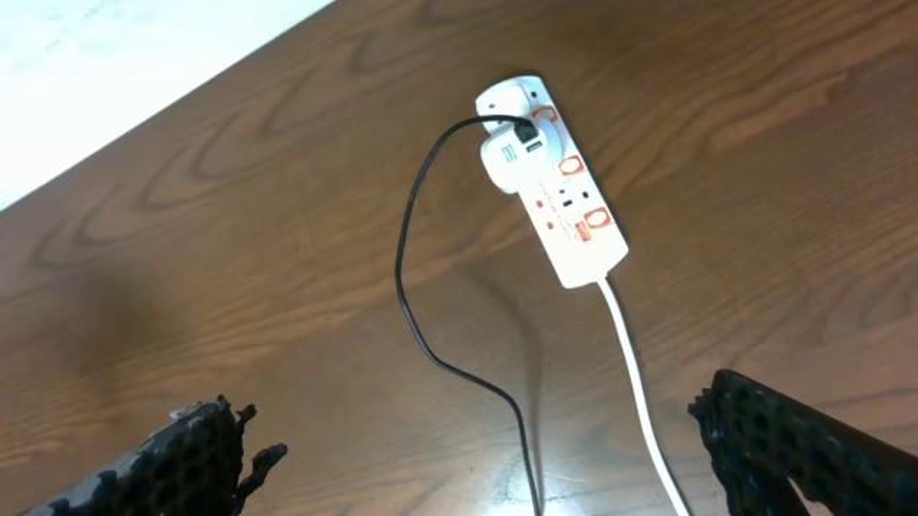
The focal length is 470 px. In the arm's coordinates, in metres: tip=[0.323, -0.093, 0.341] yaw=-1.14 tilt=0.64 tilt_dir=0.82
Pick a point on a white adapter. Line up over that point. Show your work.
White adapter: pixel (534, 159)
Where the gripper would land: (560, 353)
Gap right in the picture ≈ -0.013 m
Gap up in the picture ≈ 0.166 m
Picture right, in the arm's axes = (cos(yaw), sin(yaw)) = (cos(-1.14), sin(-1.14)) = (0.418, -0.909)
Picture up, in the arm's axes = (-sin(yaw), cos(yaw)) = (0.909, 0.418)
Move = gap right · picture right + gap up · picture up = -0.013 · (0.418, -0.909) + 0.166 · (0.909, 0.418) = (0.145, 0.081) m
Goal = tip + move = (0.323, -0.093) + (0.145, 0.081) = (0.468, -0.012) m
Distance to move = √(0.145² + 0.081²) = 0.166 m
Lined up to begin with (within 0.02 m)? 0.166 ≥ 0.02, so no
